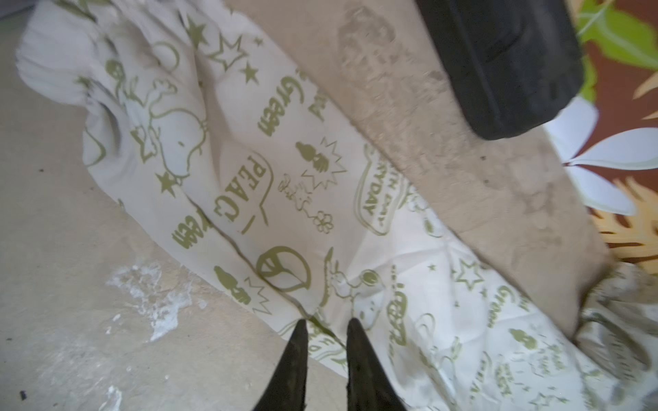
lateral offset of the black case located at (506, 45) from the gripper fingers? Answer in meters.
right: 0.15

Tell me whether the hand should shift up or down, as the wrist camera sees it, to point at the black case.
up

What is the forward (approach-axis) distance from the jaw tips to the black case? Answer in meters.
0.17

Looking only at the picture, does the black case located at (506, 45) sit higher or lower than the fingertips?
higher

